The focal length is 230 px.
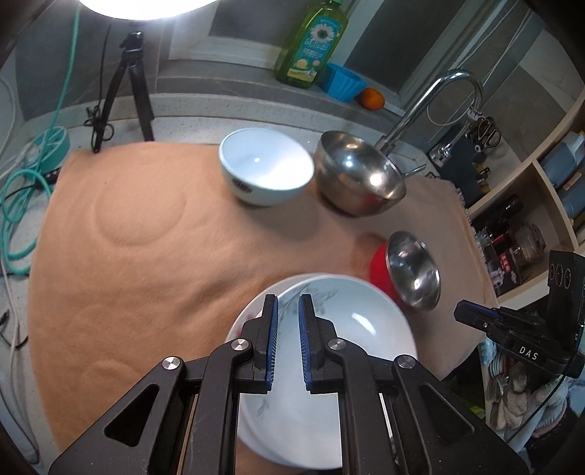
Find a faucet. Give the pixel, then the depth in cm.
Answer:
(416, 108), 30.5 cm

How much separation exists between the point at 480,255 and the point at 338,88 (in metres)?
0.58

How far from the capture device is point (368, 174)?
33.6cm

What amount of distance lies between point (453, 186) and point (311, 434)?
29.03 inches

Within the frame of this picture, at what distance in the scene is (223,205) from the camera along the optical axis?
25.5 cm

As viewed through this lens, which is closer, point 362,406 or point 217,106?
point 362,406

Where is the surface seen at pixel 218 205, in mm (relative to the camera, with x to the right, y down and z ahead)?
(-83, -44, 252)

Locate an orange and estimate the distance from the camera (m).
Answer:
[372,99], 0.465 m

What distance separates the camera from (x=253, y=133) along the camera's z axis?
25.8cm

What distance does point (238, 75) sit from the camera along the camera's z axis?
35.5cm

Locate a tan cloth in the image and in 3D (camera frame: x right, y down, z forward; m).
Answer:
(165,256), at (-0.124, 0.014, 0.202)

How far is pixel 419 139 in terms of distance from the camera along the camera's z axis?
1.957ft

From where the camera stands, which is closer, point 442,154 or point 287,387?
point 287,387

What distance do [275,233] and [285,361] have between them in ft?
0.47

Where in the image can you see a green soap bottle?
(311,44)

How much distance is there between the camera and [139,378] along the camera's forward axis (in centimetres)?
14.0

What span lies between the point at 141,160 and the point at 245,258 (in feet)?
0.65

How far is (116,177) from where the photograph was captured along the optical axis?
21.6cm

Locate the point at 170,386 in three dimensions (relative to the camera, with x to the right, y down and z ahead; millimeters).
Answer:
(-38, 46, 54)

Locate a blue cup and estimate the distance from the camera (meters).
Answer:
(344, 82), 0.401 meters

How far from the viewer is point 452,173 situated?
571mm

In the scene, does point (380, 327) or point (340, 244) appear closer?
point (380, 327)

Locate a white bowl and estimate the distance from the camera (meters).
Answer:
(265,166), 0.274 meters
